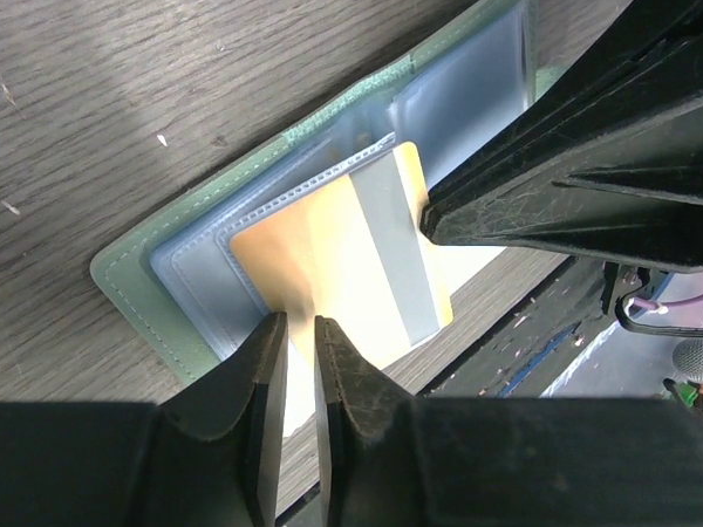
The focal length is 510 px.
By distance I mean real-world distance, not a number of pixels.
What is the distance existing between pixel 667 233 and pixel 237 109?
128mm

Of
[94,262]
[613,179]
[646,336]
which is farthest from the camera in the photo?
[646,336]

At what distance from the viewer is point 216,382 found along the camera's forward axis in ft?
0.295

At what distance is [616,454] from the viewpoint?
33mm

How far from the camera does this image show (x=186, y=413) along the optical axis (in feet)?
0.242

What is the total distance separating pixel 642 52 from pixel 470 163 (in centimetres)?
4.7

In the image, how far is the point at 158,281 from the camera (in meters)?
0.125

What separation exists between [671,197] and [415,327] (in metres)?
0.084

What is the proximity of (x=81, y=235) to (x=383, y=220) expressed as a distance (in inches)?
3.16

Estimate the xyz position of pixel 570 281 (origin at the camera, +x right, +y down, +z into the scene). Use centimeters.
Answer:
(13.3, 1.1, 32.2)

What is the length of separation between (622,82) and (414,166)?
5.3cm

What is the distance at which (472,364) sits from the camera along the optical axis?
0.281 m

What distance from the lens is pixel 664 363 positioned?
64.7 cm

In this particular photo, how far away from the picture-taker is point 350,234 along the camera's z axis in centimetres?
14.5

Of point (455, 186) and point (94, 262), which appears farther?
point (455, 186)

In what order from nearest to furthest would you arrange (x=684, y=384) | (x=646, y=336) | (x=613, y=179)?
(x=613, y=179), (x=646, y=336), (x=684, y=384)

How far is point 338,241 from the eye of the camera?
144 millimetres

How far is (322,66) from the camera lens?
0.134 metres

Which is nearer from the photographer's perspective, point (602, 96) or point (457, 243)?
point (602, 96)

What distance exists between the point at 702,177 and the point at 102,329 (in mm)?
161

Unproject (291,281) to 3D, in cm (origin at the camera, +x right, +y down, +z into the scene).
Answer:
(-1.7, 0.5, 14.3)

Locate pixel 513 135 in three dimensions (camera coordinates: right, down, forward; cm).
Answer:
(4.3, -3.4, 13.9)

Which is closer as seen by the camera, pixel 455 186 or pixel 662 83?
pixel 662 83
